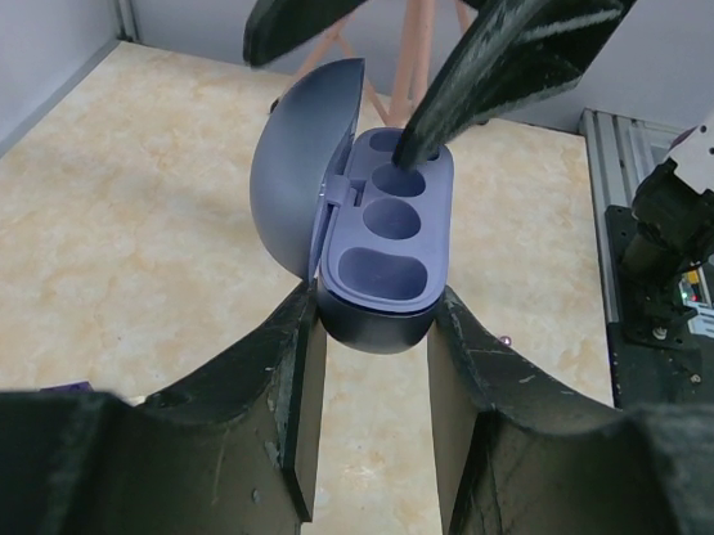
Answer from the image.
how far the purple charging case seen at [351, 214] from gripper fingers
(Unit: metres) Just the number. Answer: 0.036
